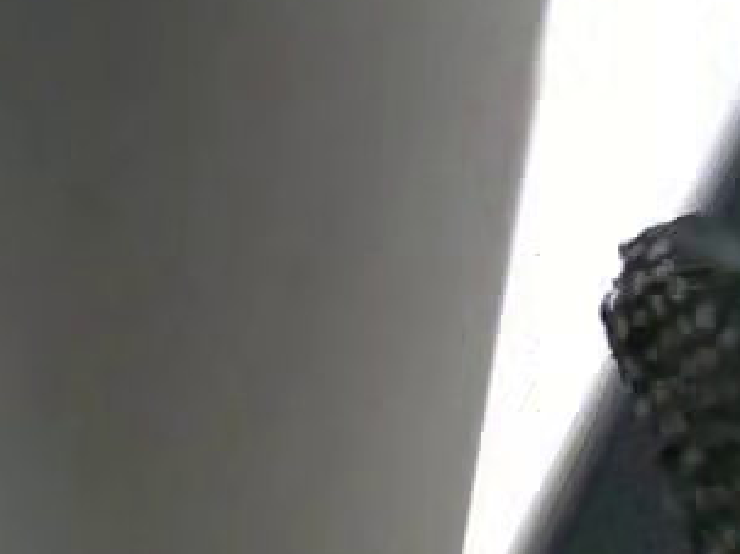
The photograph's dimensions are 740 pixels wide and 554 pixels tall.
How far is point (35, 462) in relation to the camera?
5.4 cm

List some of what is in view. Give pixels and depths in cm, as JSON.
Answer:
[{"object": "leg", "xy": [57, 123], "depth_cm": 4.4}]

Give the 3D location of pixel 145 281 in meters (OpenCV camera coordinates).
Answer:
(-0.011, 0.000, 0.050)

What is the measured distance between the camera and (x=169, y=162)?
0.155ft

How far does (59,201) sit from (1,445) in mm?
15

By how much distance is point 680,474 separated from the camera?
0.082 metres

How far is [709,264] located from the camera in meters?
0.091

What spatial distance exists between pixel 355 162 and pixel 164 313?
1.3 cm

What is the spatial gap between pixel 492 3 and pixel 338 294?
1.9 cm

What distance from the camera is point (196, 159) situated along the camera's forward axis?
0.157 feet

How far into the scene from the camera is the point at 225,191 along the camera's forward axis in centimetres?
4.9

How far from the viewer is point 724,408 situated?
8.1cm

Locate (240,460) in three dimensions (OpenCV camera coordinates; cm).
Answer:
(-0.8, 1.1, 5.9)

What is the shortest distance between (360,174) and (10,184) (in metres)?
0.019

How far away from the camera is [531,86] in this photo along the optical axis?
6.6cm
